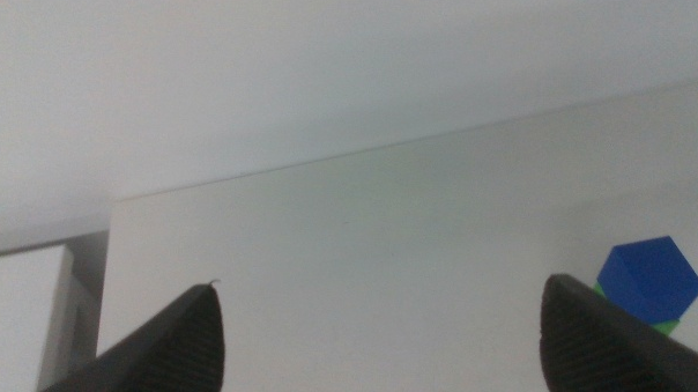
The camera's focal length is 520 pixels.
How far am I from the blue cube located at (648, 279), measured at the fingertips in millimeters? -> Roughly 358 mm.
